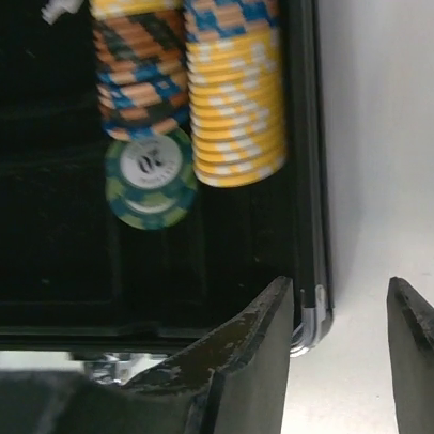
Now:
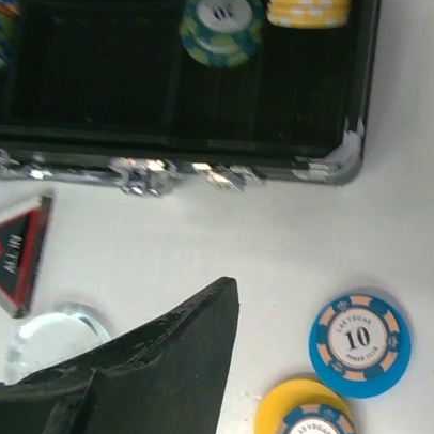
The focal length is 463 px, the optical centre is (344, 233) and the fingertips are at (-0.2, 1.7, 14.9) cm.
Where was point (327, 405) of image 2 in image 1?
out of view
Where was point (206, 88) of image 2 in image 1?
[154, 236]
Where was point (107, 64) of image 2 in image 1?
[48, 221]
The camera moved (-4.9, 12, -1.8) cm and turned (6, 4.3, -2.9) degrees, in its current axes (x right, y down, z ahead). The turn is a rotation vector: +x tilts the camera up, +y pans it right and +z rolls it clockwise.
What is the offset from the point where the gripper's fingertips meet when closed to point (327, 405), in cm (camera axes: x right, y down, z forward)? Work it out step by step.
Same point in image 1: out of view, so can't triangulate
Depth ≈ 21.9 cm
Right of the camera = (x - centre x) * depth / focal length = (327 - 344) * 21.9 / 463 = -0.8 cm
Down from the camera = (y - centre y) * depth / focal length = (405 - 233) * 21.9 / 463 = 8.1 cm
From the fingertips = (right, down, depth) - fingertips = (-0.8, 8.1, 21.9) - (-0.2, 1.7, 14.9) = (-0.6, 6.4, 7.0) cm
Would the fingertips close on that exact spot? no
